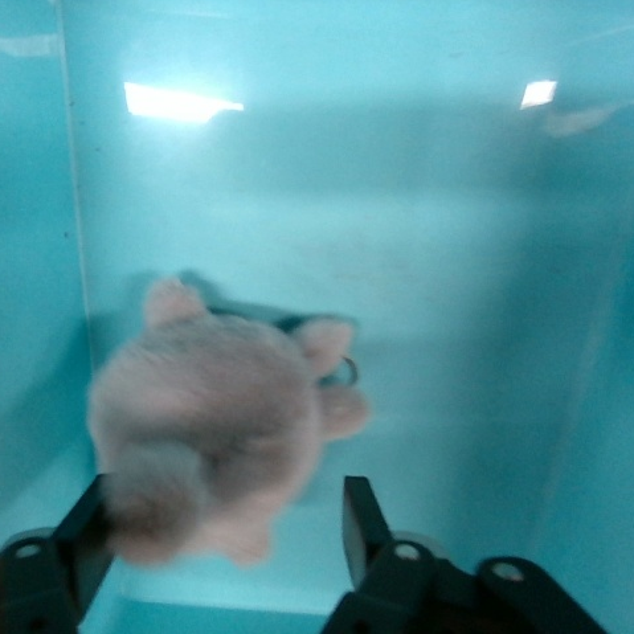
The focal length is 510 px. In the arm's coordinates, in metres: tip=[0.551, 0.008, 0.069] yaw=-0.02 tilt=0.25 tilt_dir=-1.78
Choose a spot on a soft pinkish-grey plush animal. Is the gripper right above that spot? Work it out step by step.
Soft pinkish-grey plush animal: pixel (213, 436)
Where the gripper would land: (231, 516)
Error right in the image ≈ -0.005 m
Error up in the image ≈ 0.024 m
Image right, in the arm's axes = (cos(yaw), sin(yaw)) = (cos(-0.02), sin(-0.02)) = (1.000, -0.020)
Image up, in the arm's axes = (-sin(yaw), cos(yaw)) = (0.020, 1.000)
Move = error right × image right + error up × image up = -0.005 × (1.000, -0.020) + 0.024 × (0.020, 1.000) = (-0.005, 0.024) m
Goal = tip + move = (0.551, 0.008) + (-0.005, 0.024) = (0.546, 0.032) m
Length of the move = √((-0.005)² + 0.024²) = 0.025 m
Lined up (within 0.02 m)? 0.025 ≥ 0.02, so no
